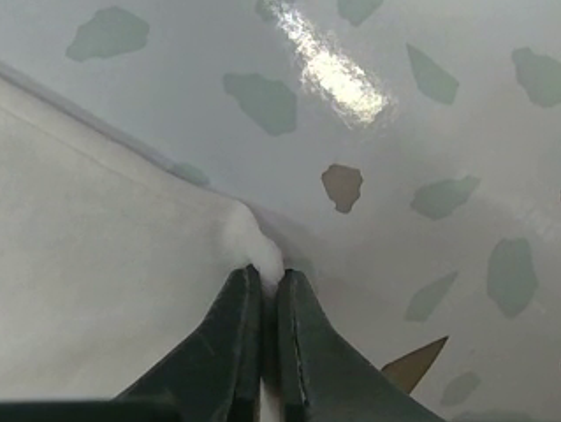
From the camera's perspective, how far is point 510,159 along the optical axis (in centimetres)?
15.1

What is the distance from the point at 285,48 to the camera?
13.6 cm

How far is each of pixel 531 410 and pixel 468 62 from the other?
0.305 feet

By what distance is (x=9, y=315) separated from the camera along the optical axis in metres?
0.15

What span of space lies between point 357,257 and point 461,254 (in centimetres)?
2.4

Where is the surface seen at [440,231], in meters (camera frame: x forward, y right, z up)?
(0.155, 0.036, -0.004)

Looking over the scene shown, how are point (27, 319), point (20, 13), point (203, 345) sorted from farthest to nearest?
1. point (27, 319)
2. point (20, 13)
3. point (203, 345)

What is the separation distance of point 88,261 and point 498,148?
0.09 m

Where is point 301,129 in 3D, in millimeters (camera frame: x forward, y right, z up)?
(142, 4, 17)

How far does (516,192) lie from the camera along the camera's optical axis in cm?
15.4

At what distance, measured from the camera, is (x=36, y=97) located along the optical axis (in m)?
0.13

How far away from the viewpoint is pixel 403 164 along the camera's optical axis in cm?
14.8

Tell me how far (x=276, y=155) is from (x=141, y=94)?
3.0cm

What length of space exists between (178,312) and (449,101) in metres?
0.07

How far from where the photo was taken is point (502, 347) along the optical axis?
169 millimetres

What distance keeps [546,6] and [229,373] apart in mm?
100

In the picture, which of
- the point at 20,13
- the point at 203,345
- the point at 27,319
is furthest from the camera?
the point at 27,319

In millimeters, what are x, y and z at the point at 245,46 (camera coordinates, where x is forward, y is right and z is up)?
(135, -7, 32)

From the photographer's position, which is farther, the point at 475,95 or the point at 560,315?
the point at 560,315

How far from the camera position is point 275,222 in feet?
0.49

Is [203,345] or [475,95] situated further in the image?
[475,95]

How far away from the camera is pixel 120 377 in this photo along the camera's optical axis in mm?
157
